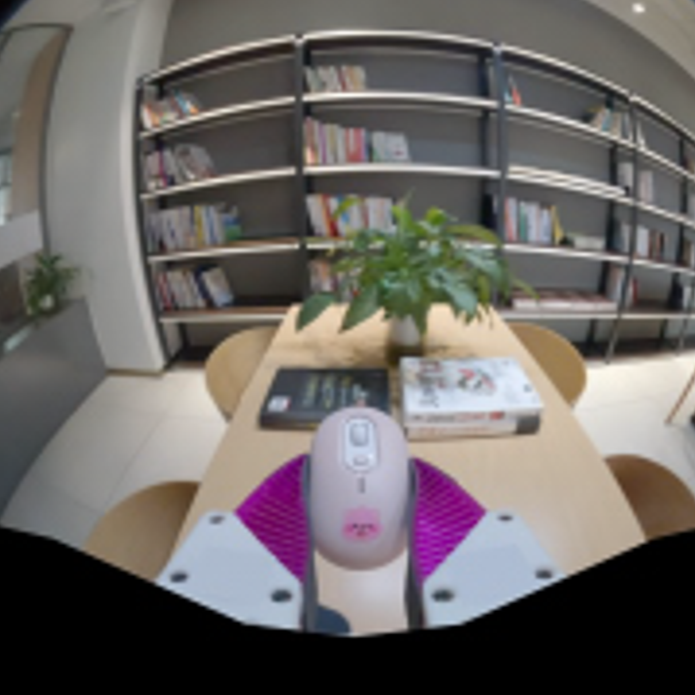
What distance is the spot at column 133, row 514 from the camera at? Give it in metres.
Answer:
0.46
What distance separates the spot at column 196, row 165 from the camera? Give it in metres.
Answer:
1.72
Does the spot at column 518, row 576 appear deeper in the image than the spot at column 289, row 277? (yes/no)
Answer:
no
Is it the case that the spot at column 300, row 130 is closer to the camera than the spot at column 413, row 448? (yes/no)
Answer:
no
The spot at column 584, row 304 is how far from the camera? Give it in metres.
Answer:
1.88
